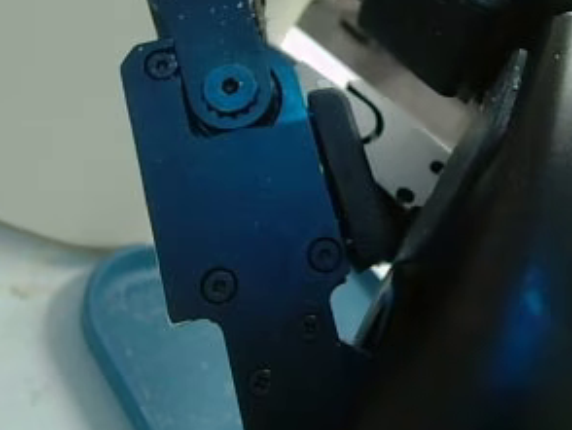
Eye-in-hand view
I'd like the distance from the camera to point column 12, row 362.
231 millimeters.
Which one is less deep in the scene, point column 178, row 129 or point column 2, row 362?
Point column 178, row 129.
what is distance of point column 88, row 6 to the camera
220 millimeters.
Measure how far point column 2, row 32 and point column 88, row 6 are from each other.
33 millimeters.
